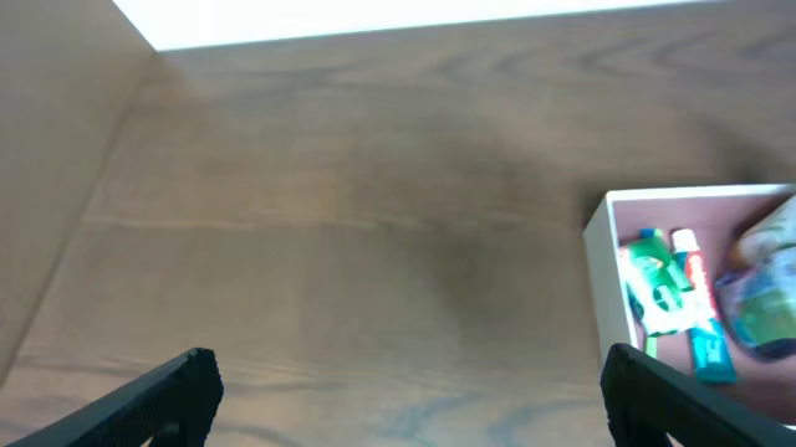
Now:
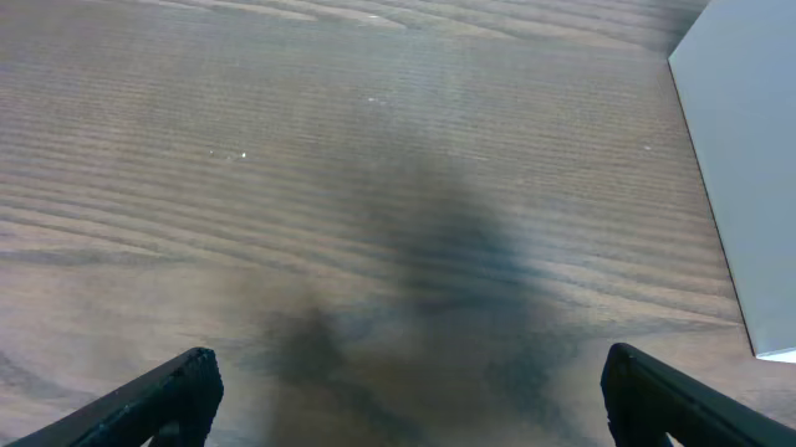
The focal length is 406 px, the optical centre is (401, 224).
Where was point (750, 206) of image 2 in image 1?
[605, 345]
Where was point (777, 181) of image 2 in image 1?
[609, 339]
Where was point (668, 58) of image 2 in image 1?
[584, 231]
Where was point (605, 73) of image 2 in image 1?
[545, 247]
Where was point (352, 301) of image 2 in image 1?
[419, 400]
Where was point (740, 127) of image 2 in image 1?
[603, 300]
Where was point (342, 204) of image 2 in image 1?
[408, 349]
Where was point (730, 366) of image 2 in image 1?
[598, 423]
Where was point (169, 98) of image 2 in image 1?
[313, 292]
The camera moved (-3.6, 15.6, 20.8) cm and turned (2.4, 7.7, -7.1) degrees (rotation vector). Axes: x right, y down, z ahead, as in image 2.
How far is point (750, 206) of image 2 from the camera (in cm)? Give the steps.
Match in image 1: (605, 345)
Lens distortion: small
Corrected for the turn = (605, 345) rotated by (-2.4, -7.7, 7.1) degrees = (527, 377)
Parallax in x = 527 − 750 = -223 px
Pixels from centre = 527 − 401 = 126 px
Depth = (focal length × move right − pixels from centre × move ahead) ÷ parallax = (406 × (-3.6) − 126 × 20.8) ÷ (-223) = (-1461.6 − 2620.8) ÷ (-223) = -4082.4 ÷ (-223) = 18.3 cm
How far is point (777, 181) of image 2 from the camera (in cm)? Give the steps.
Match in image 1: (609, 339)
Lens distortion: small
Corrected for the turn = (609, 339) rotated by (-2.4, -7.7, 7.1) degrees = (531, 371)
Parallax in x = 531 − 777 = -246 px
Pixels from centre = 531 − 401 = 130 px
Depth = (focal length × move right − pixels from centre × move ahead) ÷ parallax = (406 × (-3.6) − 130 × 20.8) ÷ (-246) = (-1461.6 − 2704) ÷ (-246) = -4165.6 ÷ (-246) = 16.9 cm
